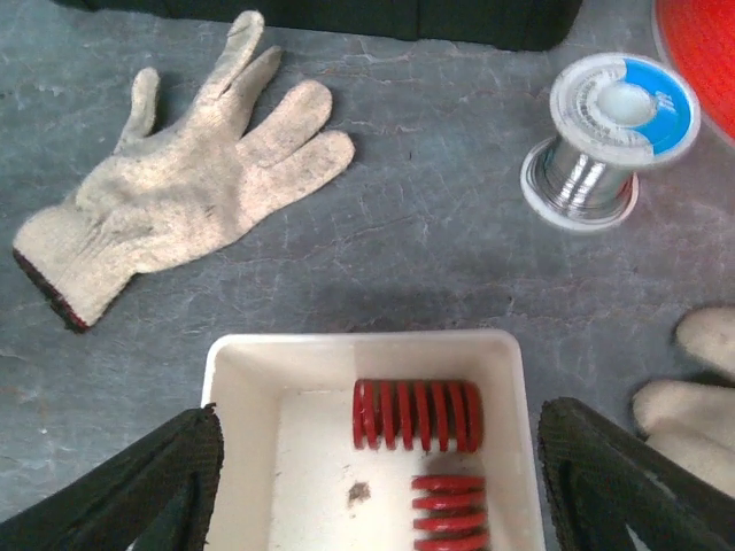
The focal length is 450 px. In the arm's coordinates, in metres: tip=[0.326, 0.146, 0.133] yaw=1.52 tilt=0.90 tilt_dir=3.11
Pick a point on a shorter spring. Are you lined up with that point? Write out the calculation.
Shorter spring: pixel (451, 502)
Where the gripper would land, going straight down: (378, 451)
Error right in the image ≈ 0.028 m
Error up in the image ≈ -0.019 m
Image right, in the arm's axes = (cos(yaw), sin(yaw)) = (cos(1.52), sin(1.52)) = (0.051, 0.999)
Image up, in the arm's axes = (-sin(yaw), cos(yaw)) = (-0.999, 0.051)
Move = error right · image right + error up · image up = 0.028 · (0.051, 0.999) + (-0.019) · (-0.999, 0.051) = (0.020, 0.027) m
Target = tip + move = (0.326, 0.146) + (0.020, 0.027) = (0.346, 0.173) m
Length of the move = √(0.020² + 0.027²) = 0.034 m
Lined up (within 0.02 m)? 0.034 ≥ 0.02, so no
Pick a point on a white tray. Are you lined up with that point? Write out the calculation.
White tray: pixel (362, 342)
Where the gripper would land, going straight down: (378, 451)
Error right in the image ≈ -0.005 m
Error up in the image ≈ 0.034 m
Image right, in the arm's axes = (cos(yaw), sin(yaw)) = (cos(1.52), sin(1.52)) = (0.051, 0.999)
Image up, in the arm's axes = (-sin(yaw), cos(yaw)) = (-0.999, 0.051)
Move = error right · image right + error up · image up = -0.005 · (0.051, 0.999) + 0.034 · (-0.999, 0.051) = (-0.034, -0.003) m
Target = tip + move = (0.326, 0.146) + (-0.034, -0.003) = (0.292, 0.143) m
Length of the move = √((-0.034)² + (-0.003)²) = 0.034 m
Lined up (within 0.02 m)? 0.034 ≥ 0.02, so no
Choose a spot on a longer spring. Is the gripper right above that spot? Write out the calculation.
Longer spring: pixel (416, 413)
Where the gripper would land, going straight down: (378, 451)
Error right in the image ≈ 0.016 m
Error up in the image ≈ 0.015 m
Image right, in the arm's axes = (cos(yaw), sin(yaw)) = (cos(1.52), sin(1.52)) = (0.051, 0.999)
Image up, in the arm's axes = (-sin(yaw), cos(yaw)) = (-0.999, 0.051)
Move = error right · image right + error up · image up = 0.016 · (0.051, 0.999) + 0.015 · (-0.999, 0.051) = (-0.014, 0.017) m
Target = tip + move = (0.326, 0.146) + (-0.014, 0.017) = (0.312, 0.163) m
Length of the move = √((-0.014)² + 0.017²) = 0.022 m
Lined up (within 0.02 m)? 0.022 ≥ 0.02, so no
